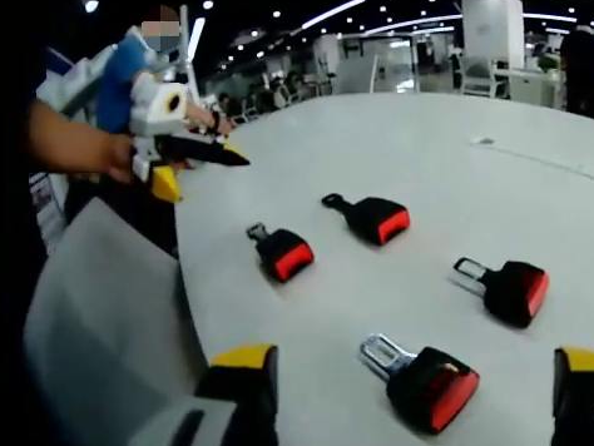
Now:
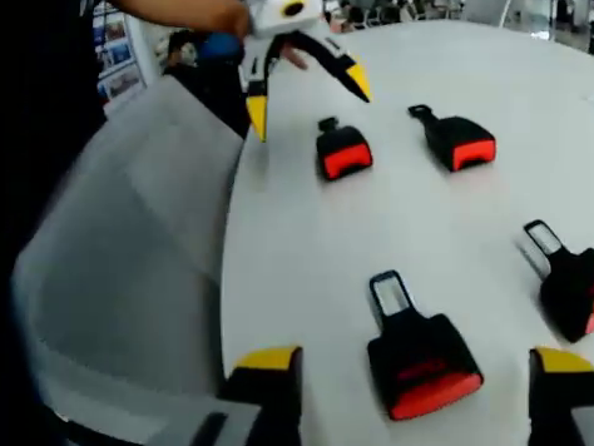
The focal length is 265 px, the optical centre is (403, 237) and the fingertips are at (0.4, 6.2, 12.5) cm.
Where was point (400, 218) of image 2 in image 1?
[356, 294]
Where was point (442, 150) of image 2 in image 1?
[367, 231]
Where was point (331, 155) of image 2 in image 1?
[279, 260]
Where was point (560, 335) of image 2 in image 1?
[514, 327]
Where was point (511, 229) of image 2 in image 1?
[445, 272]
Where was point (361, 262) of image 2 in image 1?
[342, 337]
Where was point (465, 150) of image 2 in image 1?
[387, 225]
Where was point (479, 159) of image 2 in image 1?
[399, 228]
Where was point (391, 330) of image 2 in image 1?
[395, 373]
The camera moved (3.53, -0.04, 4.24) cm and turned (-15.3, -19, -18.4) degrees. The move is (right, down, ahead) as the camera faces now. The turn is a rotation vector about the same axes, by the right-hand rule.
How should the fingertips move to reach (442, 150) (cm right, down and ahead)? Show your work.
Same point in image 1: (367, 231)
Lens distortion: too large to triangulate
Depth ≈ 23.1 cm
Right of the camera ≈ 3.6 cm
Down from the camera ≈ -7.9 cm
Offset = (right, down, depth) - fingertips = (3.6, -7.9, 23.1) - (0.4, 6.2, 12.5) = (3.2, -14.1, 10.6) cm
Between the fingers? no
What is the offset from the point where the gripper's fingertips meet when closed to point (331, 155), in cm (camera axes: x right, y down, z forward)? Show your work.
Same point in image 1: (279, 260)
Lens distortion: too large to triangulate
Depth ≈ 22.4 cm
Right of the camera ≈ -6.5 cm
Down from the camera ≈ -7.3 cm
Offset = (right, down, depth) - fingertips = (-6.5, -7.3, 22.4) - (0.4, 6.2, 12.5) = (-6.9, -13.5, 9.9) cm
Between the fingers? no
